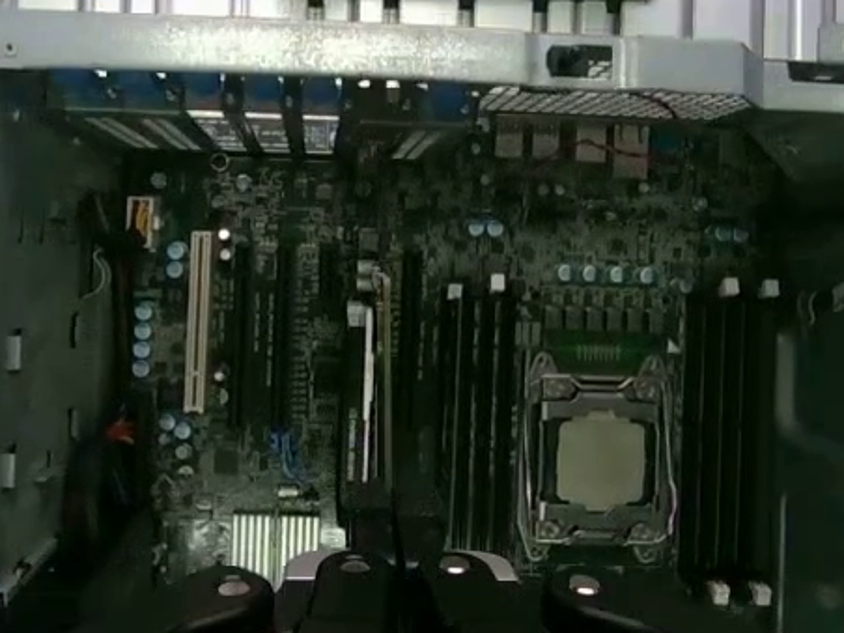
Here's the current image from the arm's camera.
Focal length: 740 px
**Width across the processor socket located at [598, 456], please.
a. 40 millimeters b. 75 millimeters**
b.

